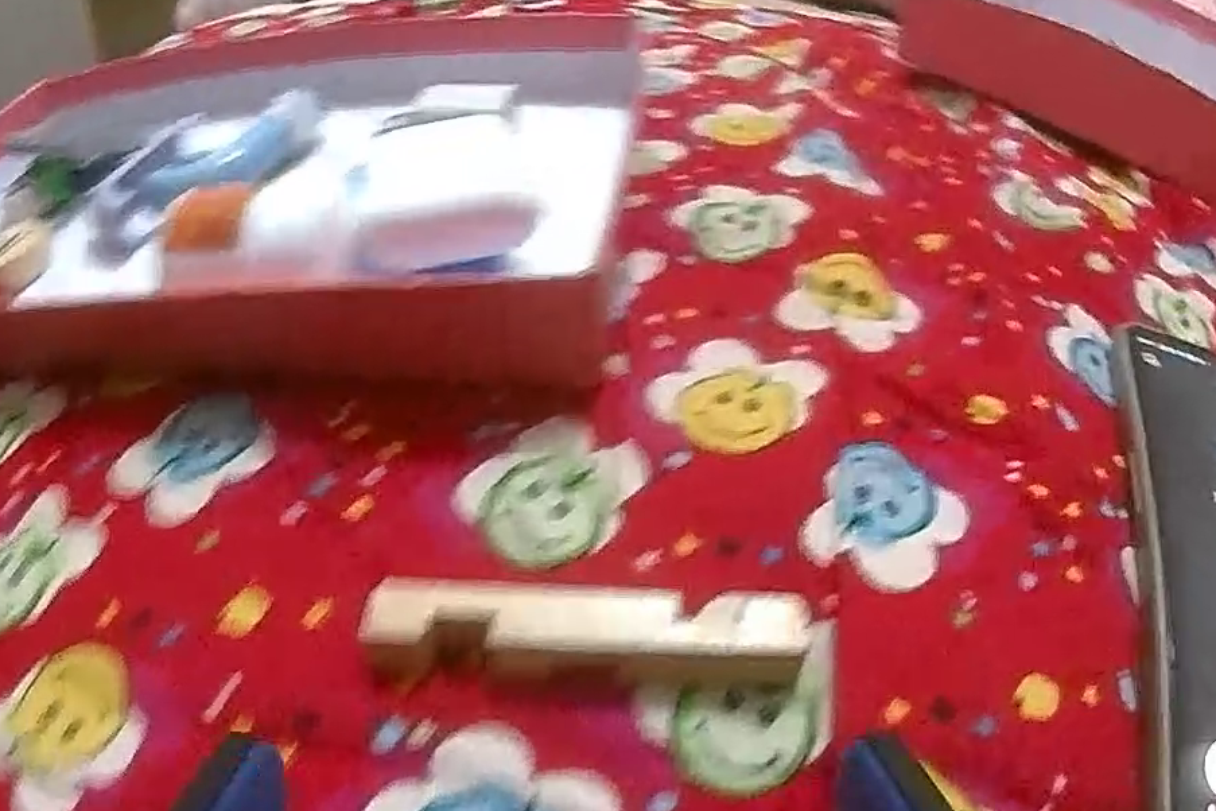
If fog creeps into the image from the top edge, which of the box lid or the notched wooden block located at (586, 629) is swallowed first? the box lid
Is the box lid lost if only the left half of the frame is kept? yes
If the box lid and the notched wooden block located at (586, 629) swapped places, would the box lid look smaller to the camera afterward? no
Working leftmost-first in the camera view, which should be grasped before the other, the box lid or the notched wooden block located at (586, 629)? the notched wooden block
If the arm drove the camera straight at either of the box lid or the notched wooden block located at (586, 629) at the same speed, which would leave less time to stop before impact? the notched wooden block
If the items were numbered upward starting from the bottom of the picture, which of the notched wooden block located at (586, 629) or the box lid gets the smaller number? the notched wooden block
